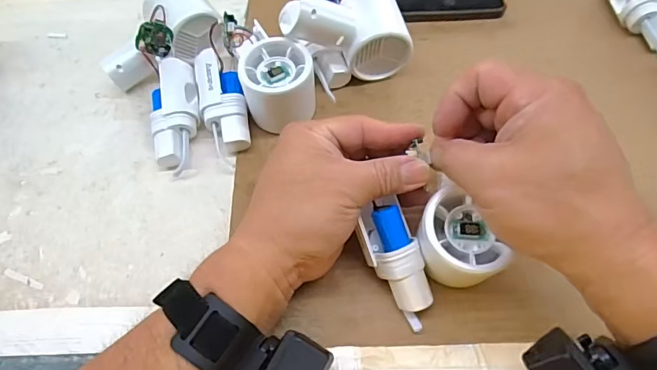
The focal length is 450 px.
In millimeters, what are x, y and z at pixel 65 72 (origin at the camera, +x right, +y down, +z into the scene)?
(-258, -110, 434)

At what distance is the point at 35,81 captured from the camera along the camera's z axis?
42.6 cm

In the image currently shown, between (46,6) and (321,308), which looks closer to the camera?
(321,308)

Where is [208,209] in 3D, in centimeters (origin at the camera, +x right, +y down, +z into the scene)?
(-9.5, 1.9, 35.7)

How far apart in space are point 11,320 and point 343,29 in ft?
1.064

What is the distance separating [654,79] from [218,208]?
1.247ft

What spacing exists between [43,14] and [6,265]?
283 mm

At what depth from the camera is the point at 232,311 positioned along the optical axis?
0.839 ft

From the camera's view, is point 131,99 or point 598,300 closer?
point 598,300

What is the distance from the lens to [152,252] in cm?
33.9

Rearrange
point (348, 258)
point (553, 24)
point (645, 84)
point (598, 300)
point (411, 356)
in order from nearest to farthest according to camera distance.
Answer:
point (598, 300), point (411, 356), point (348, 258), point (645, 84), point (553, 24)

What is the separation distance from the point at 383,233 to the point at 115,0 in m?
0.401

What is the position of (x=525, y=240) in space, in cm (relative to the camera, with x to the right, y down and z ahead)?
(9.7, 2.7, 22.8)

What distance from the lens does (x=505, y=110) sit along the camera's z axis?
0.242m

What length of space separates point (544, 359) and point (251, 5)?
0.406 metres

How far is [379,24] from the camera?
375 millimetres

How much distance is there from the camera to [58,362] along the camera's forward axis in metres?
0.304

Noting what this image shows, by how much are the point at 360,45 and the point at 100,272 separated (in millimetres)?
269

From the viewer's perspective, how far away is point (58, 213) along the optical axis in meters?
0.359

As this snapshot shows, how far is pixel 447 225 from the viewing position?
28.8 centimetres

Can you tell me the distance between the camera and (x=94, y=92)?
1.383ft

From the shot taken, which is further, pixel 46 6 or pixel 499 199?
pixel 46 6

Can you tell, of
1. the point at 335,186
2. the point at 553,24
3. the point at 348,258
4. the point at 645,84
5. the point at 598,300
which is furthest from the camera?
the point at 553,24
